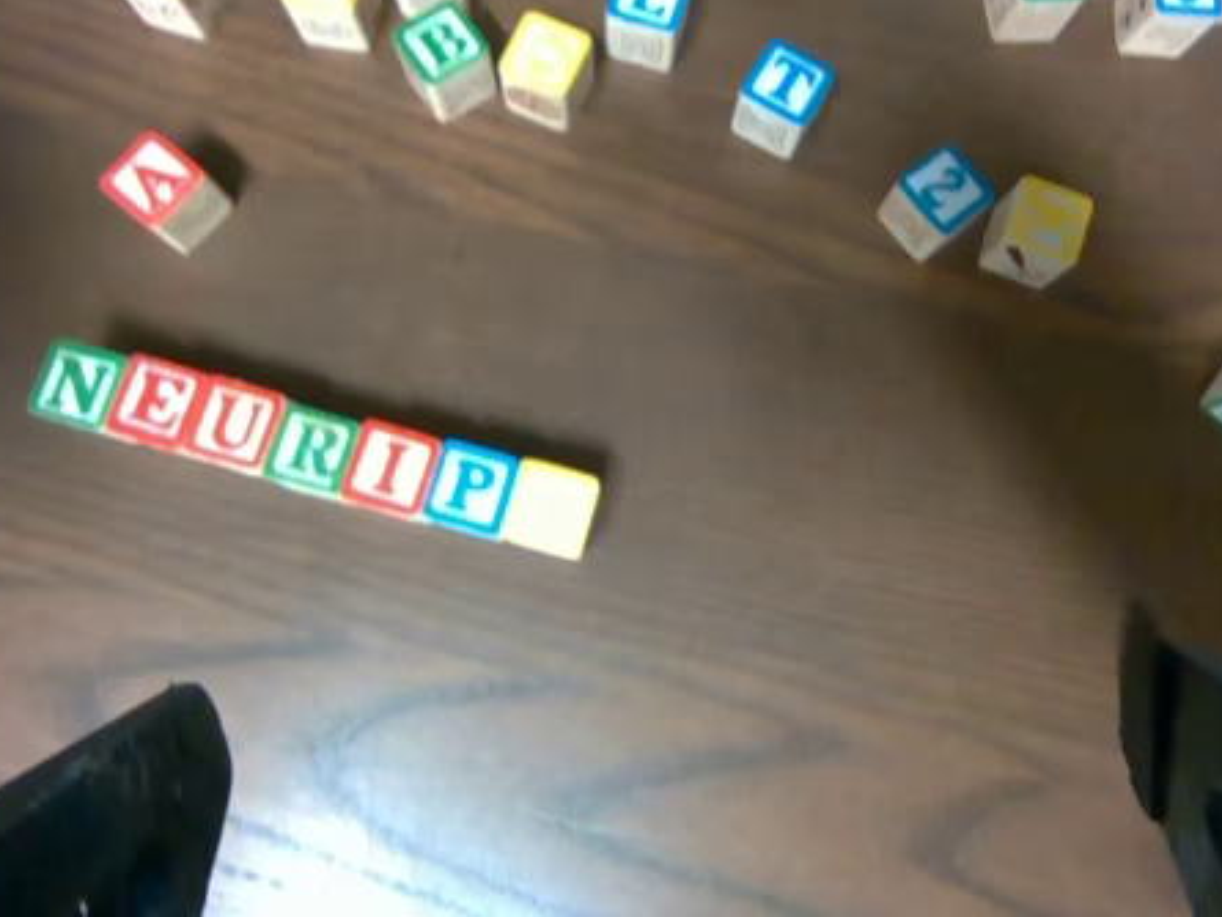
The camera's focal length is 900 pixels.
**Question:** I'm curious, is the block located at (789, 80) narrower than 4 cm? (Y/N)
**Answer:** Y

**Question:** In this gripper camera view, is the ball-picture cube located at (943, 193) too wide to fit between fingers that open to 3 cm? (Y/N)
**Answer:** Y

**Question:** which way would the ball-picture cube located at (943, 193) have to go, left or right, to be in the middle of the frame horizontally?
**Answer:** left

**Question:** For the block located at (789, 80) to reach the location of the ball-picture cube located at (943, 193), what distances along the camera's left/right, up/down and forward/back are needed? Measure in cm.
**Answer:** right: 6.1, down: 4.7 and back: 0.6

